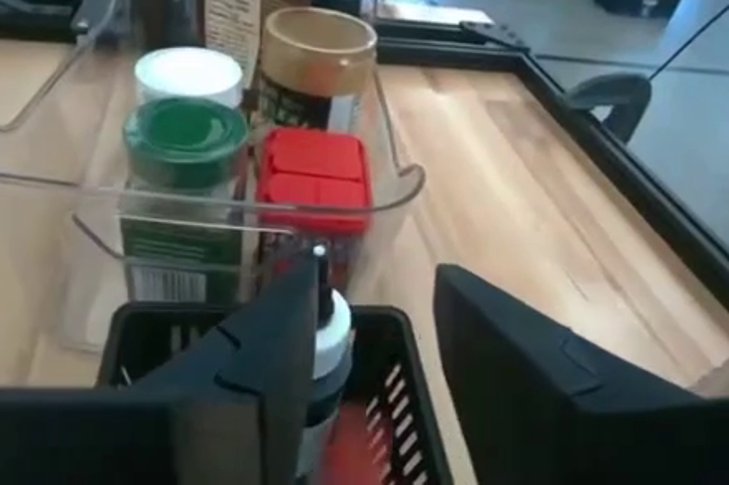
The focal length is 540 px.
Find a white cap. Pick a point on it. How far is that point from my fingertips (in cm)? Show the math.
Where the fingertips would meet: at (387, 281), depth ≈ 10.9 cm
White cap: at (191, 72), depth ≈ 23.0 cm
Ahead = object depth - fingertip depth = 23.0 - 10.9 = 12.1 cm
Right of the fingertips ≈ -7.2 cm
Down from the fingertips ≈ -6.9 cm
Total distance = √(ahead² + right² + down²) = √(12.1² + (-7.2)² + (-6.9)²) = 15.7 cm
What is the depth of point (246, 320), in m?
0.077
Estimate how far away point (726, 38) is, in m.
3.646
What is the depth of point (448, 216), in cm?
36.2
